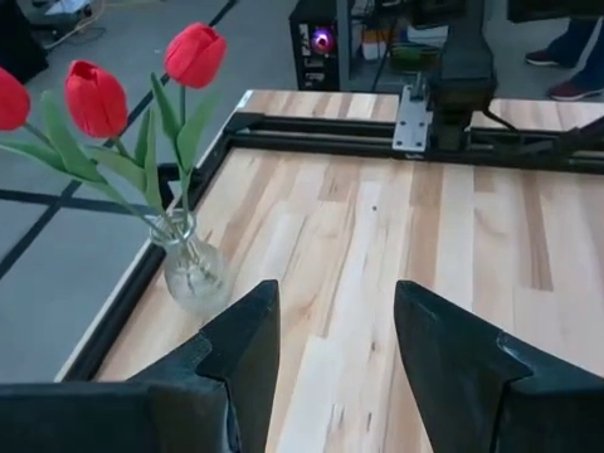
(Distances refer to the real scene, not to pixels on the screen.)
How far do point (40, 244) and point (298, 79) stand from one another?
1.527 meters

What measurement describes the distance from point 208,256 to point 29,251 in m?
1.783

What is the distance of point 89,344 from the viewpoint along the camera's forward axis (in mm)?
469

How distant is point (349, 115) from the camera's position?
2.425ft

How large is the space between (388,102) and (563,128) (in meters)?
0.287

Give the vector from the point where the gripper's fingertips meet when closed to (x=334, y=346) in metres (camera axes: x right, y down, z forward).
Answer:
(0.026, 0.113, 0.341)

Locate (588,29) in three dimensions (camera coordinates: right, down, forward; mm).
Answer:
(1557, -1071, 2211)

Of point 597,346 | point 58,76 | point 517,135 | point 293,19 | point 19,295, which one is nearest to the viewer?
point 597,346

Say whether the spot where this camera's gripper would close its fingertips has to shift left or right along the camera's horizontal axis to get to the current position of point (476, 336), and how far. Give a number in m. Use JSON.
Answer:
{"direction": "right", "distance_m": 0.021}

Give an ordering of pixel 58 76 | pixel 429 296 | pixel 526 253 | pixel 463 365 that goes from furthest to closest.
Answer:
1. pixel 58 76
2. pixel 526 253
3. pixel 429 296
4. pixel 463 365

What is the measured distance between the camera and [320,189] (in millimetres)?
624

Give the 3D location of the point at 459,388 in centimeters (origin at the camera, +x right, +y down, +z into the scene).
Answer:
(2.8, 2.8, 7.1)

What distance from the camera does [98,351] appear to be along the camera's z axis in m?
0.466

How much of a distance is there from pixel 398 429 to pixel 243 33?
330.6cm

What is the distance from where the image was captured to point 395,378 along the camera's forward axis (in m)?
0.419

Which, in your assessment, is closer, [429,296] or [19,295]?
[429,296]

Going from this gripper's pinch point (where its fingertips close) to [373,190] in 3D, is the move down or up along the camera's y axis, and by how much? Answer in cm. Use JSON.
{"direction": "up", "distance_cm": 7.3}

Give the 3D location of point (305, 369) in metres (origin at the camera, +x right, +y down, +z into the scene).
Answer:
(0.003, 0.154, 0.436)

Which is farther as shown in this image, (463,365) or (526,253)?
(526,253)

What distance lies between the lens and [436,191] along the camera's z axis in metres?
0.593

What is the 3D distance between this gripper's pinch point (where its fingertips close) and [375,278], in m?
0.405

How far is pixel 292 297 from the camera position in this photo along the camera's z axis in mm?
500

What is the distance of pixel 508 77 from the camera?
93.24 inches

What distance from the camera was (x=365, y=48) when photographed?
6.972 ft

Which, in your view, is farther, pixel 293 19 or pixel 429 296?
pixel 293 19

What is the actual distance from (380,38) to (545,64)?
1.074 m

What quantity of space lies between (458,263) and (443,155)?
198 mm
